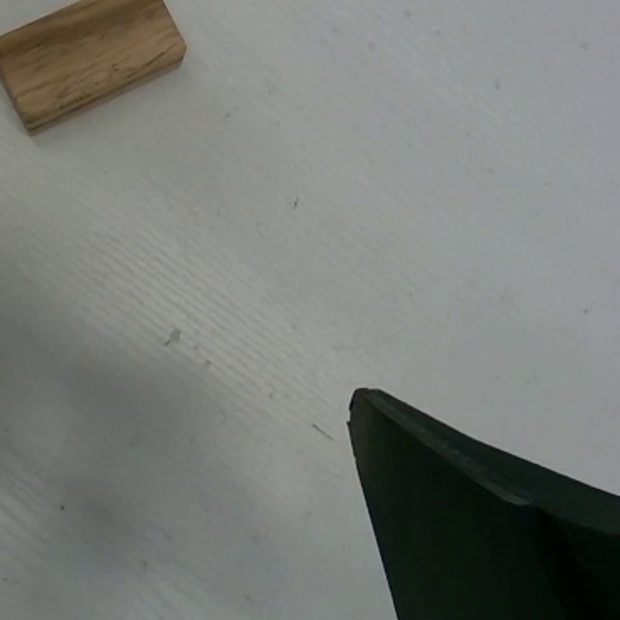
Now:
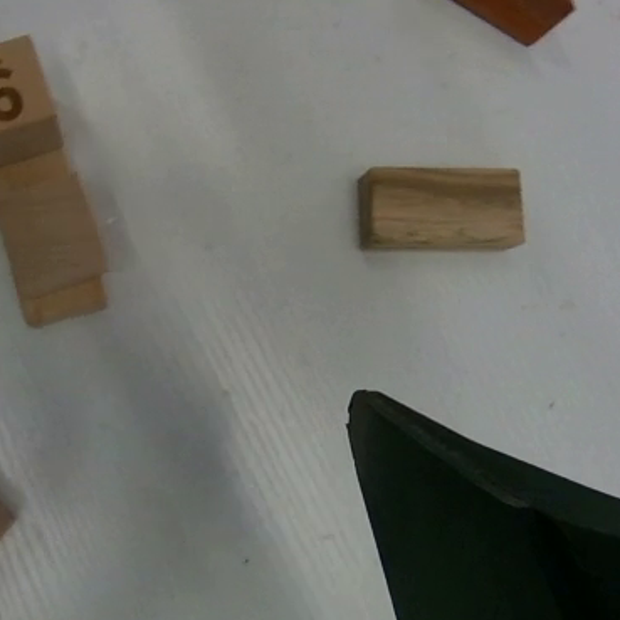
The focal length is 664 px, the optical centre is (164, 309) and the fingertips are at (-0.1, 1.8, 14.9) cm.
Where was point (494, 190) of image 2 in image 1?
[130, 7]
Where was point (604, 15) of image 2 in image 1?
out of view
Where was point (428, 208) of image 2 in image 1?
[68, 58]
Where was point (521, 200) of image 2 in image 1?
[164, 4]
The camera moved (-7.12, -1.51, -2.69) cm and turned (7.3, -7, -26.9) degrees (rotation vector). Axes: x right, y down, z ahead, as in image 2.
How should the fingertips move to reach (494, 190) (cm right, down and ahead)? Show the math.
Match in image 1: (130, 7)
Lens distortion: small
Corrected for the turn = (130, 7) rotated by (-7.3, 7, 26.9) degrees = (325, 133)
Parallax in x = 325 - 494 = -169 px
Pixels from centre = 325 - 164 = 161 px
Depth = (focal length × move right - pixels from centre × move ahead) / parallax = (664 × (-7.12) - 161 × (-2.69)) / (-169) = (-4727.68 - (-433.09)) / (-169) = -4294.59 / (-169) = 25.4 cm
Right of the camera ≈ 12.8 cm
Down from the camera ≈ -4.6 cm
Offset = (right, down, depth) - fingertips = (12.8, -4.6, 25.4) - (-0.1, 1.8, 14.9) = (12.9, -6.4, 10.5) cm
Between the fingers? no
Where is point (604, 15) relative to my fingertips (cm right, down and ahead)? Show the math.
Match in image 1: out of view, so can't triangulate
Estimated depth ≈ 27.8 cm
Right of the camera ≈ 18.7 cm
Down from the camera ≈ -12.5 cm
Offset = (right, down, depth) - fingertips = (18.7, -12.5, 27.8) - (-0.1, 1.8, 14.9) = (18.8, -14.3, 12.9) cm
Between the fingers? no
